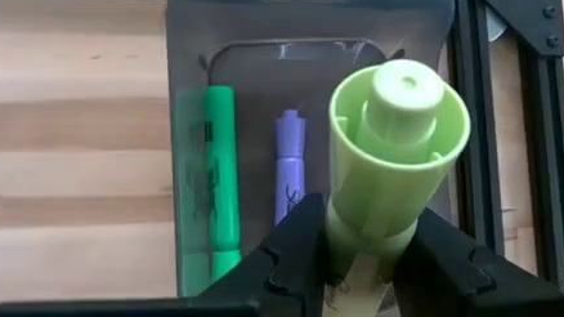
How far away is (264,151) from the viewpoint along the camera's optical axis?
0.268m

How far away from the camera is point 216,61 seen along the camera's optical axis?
269 mm

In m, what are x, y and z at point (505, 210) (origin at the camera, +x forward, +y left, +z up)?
(0.277, -0.155, -0.036)

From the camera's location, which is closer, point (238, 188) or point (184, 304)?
point (184, 304)

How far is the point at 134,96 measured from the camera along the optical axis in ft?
0.872

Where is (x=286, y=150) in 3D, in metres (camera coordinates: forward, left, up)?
(0.258, -0.003, 0.006)

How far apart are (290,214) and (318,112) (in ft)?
0.614

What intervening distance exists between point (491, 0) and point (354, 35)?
0.099m

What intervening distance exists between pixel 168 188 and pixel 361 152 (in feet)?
0.722

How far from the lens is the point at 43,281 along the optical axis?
256mm

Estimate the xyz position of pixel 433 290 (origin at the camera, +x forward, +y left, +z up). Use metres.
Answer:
(0.070, -0.026, -0.022)

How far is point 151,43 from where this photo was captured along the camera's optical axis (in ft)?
0.881

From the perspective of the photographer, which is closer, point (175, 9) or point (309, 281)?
point (309, 281)

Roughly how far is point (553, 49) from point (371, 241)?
27.2cm

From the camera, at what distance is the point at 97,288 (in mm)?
258

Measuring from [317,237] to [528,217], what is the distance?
0.849 feet

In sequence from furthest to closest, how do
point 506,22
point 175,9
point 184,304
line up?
1. point 506,22
2. point 175,9
3. point 184,304

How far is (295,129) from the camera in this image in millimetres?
259

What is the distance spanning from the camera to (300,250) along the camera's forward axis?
0.241 feet

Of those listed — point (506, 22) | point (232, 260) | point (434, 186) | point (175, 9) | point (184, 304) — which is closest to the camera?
point (184, 304)

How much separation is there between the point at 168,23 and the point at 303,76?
0.342 ft

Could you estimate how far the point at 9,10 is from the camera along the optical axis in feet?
0.862

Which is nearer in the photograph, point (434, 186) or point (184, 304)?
point (184, 304)
